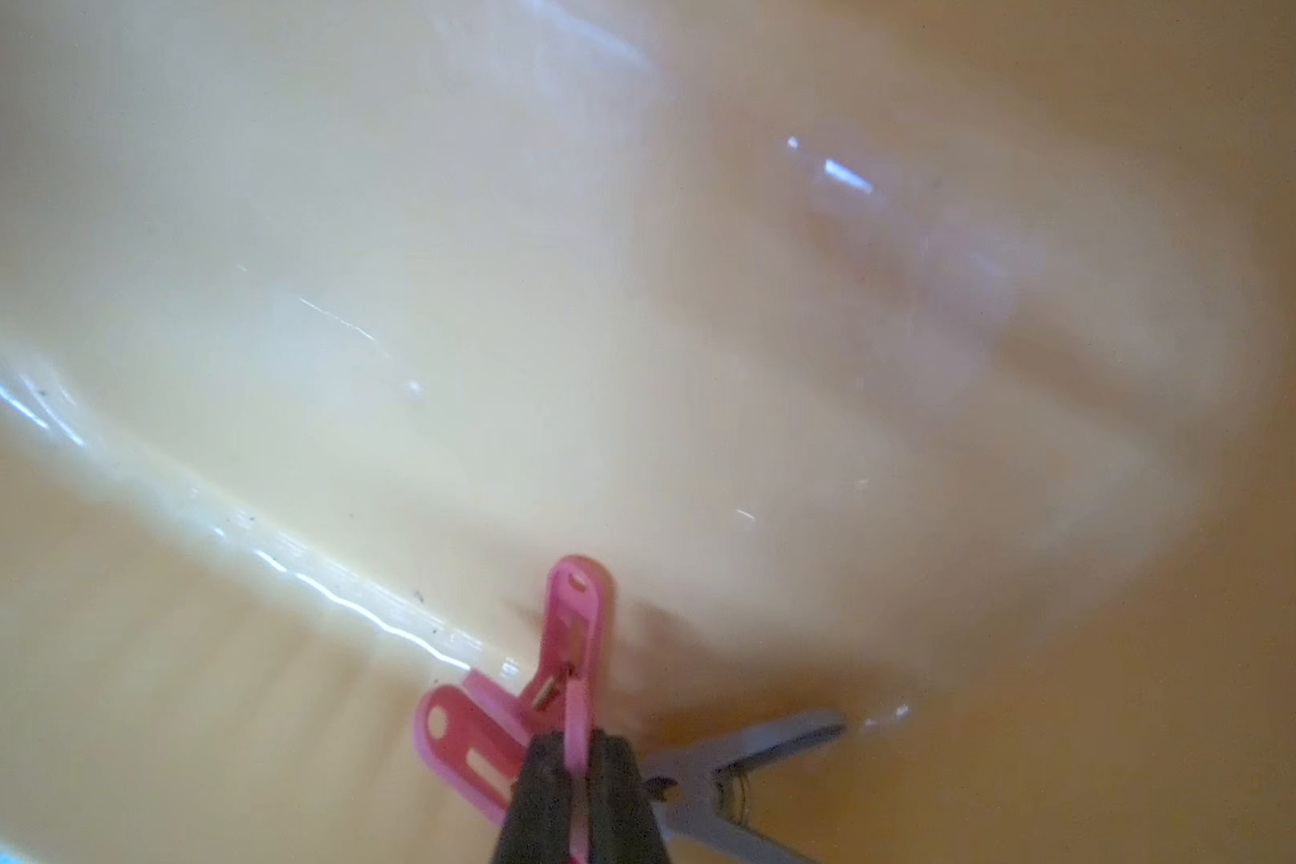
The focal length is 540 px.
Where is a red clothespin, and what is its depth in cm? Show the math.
Pixel: (474, 726)
Edges: (453, 787), (605, 636)
Size in pixels = √((605 - 453)² + (787 - 636)²) = 214 px
Real size ≈ 4.5 cm
Distance = focal length × real size / size in pixels = 540 × 4.5 / 214 = 11.4 cm
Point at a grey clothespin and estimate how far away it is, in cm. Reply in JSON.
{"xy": [709, 769], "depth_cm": 12.0}
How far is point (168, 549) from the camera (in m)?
0.12
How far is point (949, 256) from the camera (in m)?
0.08
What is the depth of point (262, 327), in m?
0.10
